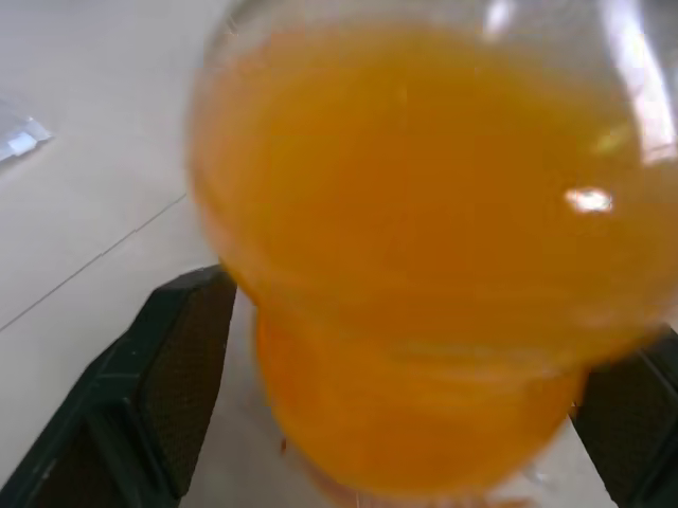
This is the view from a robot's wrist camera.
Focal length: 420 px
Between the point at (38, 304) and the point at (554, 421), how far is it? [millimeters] 174 mm
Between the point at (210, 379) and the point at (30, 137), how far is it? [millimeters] 210 mm
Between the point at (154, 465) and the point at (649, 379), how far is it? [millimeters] 77 mm
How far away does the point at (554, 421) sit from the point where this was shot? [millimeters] 84 mm
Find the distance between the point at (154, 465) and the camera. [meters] 0.063 m
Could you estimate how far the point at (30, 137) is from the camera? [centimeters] 21.5 cm
